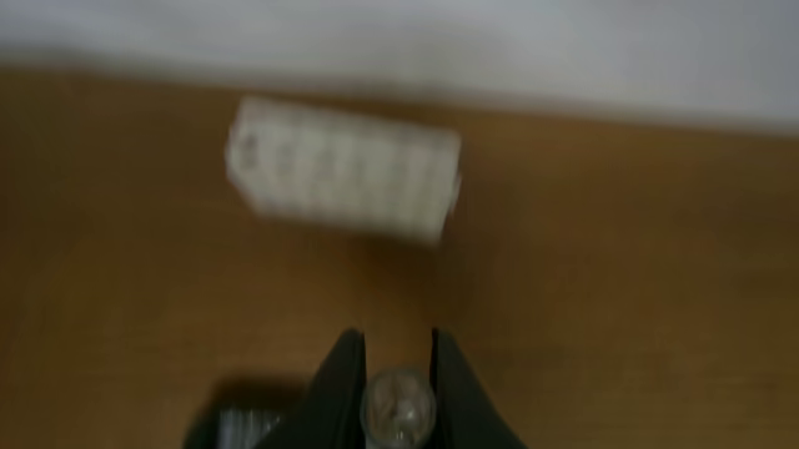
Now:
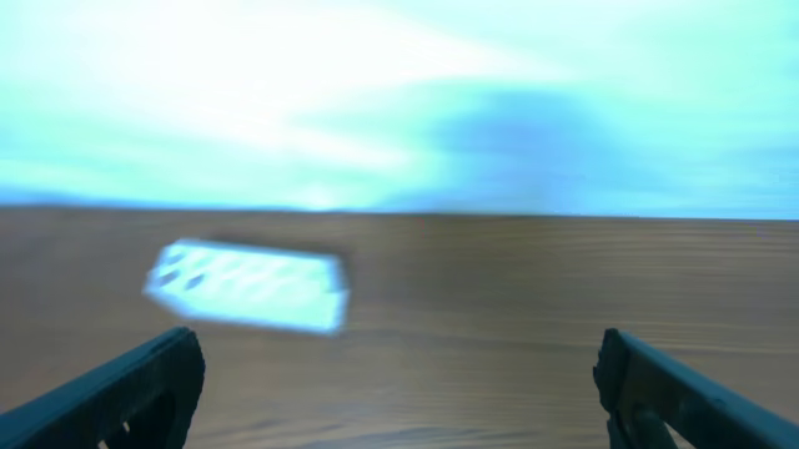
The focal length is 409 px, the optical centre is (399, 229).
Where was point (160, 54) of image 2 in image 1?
out of view
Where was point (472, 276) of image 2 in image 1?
[597, 185]
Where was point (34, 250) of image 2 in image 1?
[68, 125]
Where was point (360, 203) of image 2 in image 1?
[466, 91]
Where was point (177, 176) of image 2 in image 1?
[249, 38]
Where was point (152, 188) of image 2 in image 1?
[213, 55]
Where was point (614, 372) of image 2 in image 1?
on the gripper
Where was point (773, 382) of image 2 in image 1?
out of view
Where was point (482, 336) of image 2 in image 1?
[611, 253]
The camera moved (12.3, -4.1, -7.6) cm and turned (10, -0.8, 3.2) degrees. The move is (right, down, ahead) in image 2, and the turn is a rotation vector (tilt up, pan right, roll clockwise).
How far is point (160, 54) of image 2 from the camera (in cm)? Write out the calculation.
Match in image 1: out of view, so can't triangulate
Depth by eye ≈ 34.9 cm
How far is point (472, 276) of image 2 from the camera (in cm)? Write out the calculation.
Match in image 1: (597, 185)
Lens distortion: small
Corrected for the turn = (597, 185) rotated by (-10, 0.8, -3.2) degrees = (602, 245)
Parallax in x = 602 - 472 = 130 px
Pixels from centre = 602 - 399 = 203 px
Depth = (focal length * move right - pixels from centre * move ahead) / parallax = (409 * 12.3 - 203 * (-7.6)) / 130 = (5030.7 - (-1542.8)) / 130 = 6573.5 / 130 = 50.6 cm
